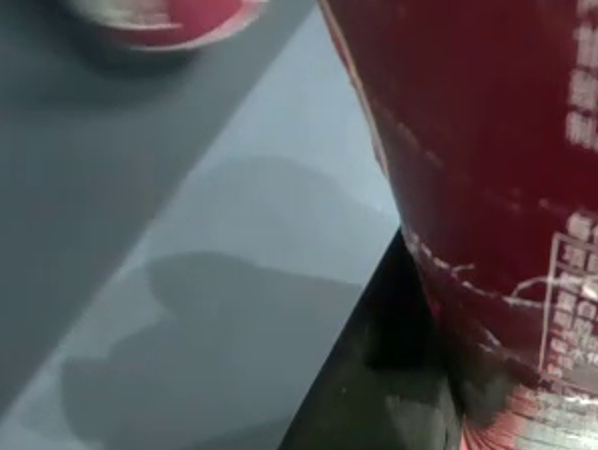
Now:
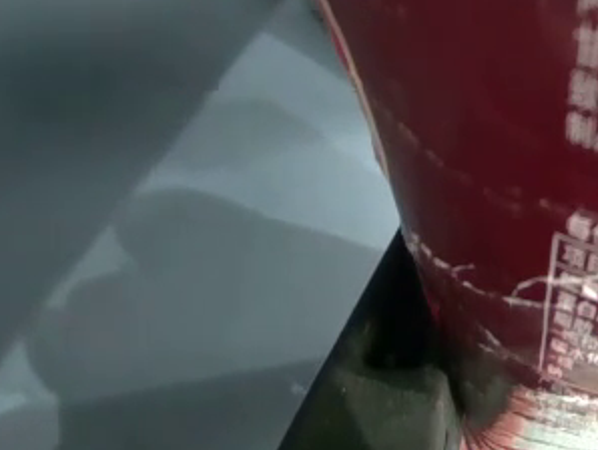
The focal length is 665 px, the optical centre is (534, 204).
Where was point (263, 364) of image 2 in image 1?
[274, 403]
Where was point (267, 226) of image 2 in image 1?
[277, 276]
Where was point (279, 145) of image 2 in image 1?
[288, 202]
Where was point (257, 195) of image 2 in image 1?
[268, 249]
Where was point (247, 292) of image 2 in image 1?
[259, 337]
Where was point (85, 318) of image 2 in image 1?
[116, 366]
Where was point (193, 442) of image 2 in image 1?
out of view
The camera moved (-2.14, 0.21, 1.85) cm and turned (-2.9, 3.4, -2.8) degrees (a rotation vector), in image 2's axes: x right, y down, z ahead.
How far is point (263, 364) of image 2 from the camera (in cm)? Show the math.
Same point in image 1: (274, 403)
Lens distortion: small
With the camera's turn undone = (274, 403) rotated by (2.9, -3.4, 2.8) degrees = (222, 357)
Shift in x = 222 - 263 = -41 px
Pixels from centre = 222 - 534 = -312 px
Depth = (focal length * move right - pixels from centre * move ahead) / shift = (665 * (-2.14) - (-312) * 1.85) / (-41) = (-1423.1 - (-577.2)) / (-41) = -845.9 / (-41) = 20.6 cm
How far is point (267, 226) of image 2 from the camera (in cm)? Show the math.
Same point in image 1: (277, 276)
Lens distortion: small
With the camera's turn undone = (277, 276) rotated by (2.9, -3.4, 2.8) degrees = (229, 230)
Shift in x = 229 - 267 = -38 px
Pixels from centre = 229 - 534 = -305 px
Depth = (focal length * move right - pixels from centre * move ahead) / shift = (665 * (-2.14) - (-305) * 1.85) / (-38) = (-1423.1 - (-564.25)) / (-38) = -858.85 / (-38) = 22.6 cm
